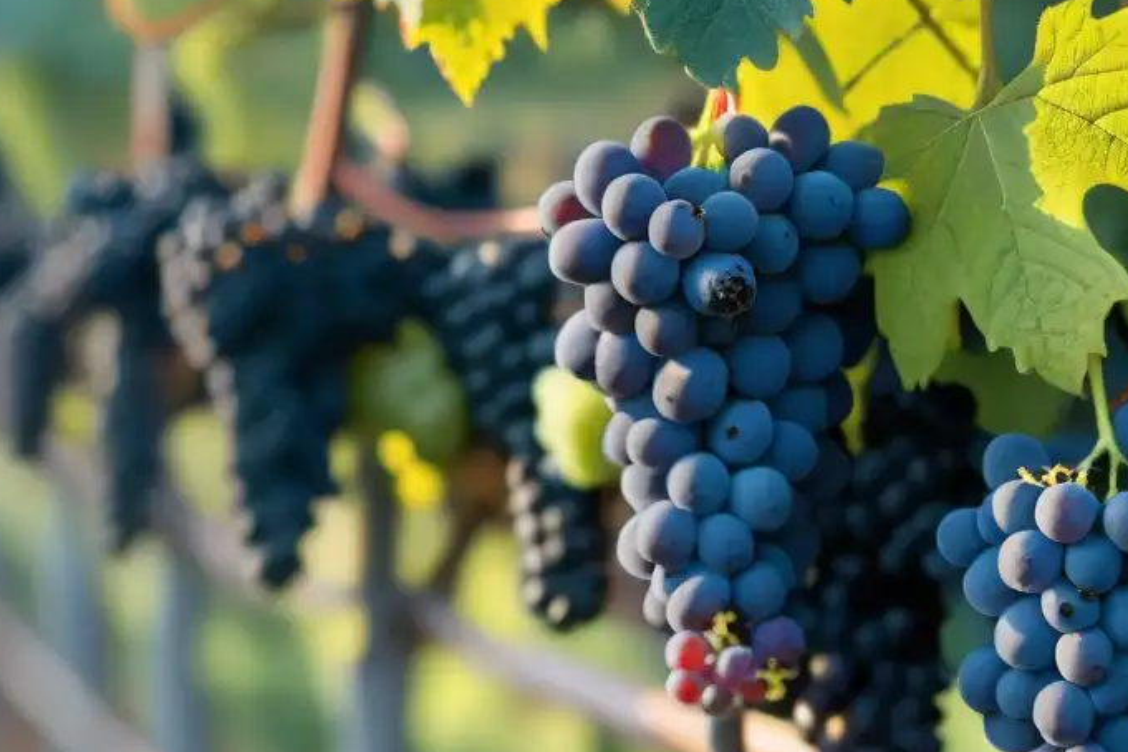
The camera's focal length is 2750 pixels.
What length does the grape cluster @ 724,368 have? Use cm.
Roughly 16.4 cm at its longest.
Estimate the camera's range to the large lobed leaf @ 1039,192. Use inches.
Its depth is about 29.5 in.
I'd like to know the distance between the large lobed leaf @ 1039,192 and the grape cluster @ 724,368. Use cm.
I get 9.8 cm.
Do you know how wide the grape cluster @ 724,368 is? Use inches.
Just about 3.3 in.
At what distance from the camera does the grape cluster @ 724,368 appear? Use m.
0.758 m.
